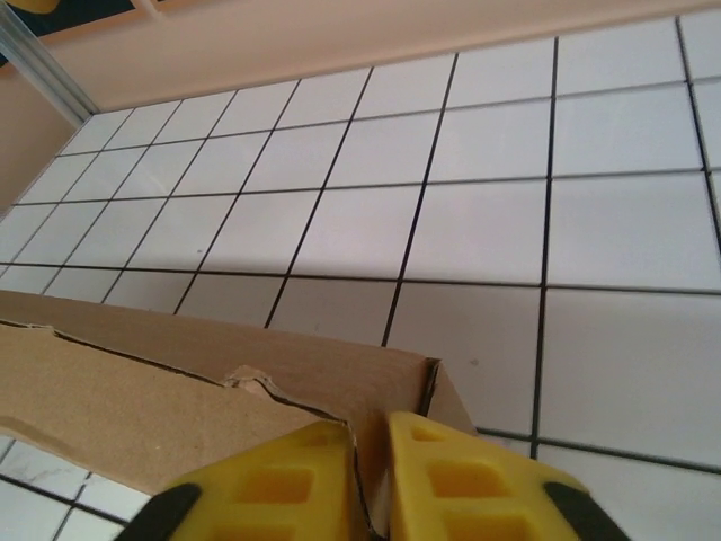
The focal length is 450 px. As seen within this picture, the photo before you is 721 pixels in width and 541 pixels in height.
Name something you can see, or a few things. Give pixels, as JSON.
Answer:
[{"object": "box", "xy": [135, 389]}]

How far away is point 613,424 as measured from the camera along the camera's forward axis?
23.3cm

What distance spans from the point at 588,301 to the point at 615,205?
8.1 cm

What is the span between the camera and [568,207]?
1.052 feet

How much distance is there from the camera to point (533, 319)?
0.281 meters

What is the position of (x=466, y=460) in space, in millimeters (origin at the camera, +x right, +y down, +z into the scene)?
(17, 29, 70)

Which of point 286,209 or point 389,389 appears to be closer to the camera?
point 389,389

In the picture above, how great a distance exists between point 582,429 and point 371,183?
26.1 cm

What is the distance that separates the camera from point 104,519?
0.296 meters

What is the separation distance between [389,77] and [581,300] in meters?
0.342

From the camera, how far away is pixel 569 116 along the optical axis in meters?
0.373

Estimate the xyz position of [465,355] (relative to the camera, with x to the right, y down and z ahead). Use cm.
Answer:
(6.7, 5.1, 28.2)

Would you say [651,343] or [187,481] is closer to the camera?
[187,481]

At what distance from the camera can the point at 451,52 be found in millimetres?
493

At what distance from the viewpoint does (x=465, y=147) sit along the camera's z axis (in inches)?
15.45

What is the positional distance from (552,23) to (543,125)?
0.538 ft

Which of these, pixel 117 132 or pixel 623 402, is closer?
pixel 623 402

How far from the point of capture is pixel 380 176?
0.407 metres
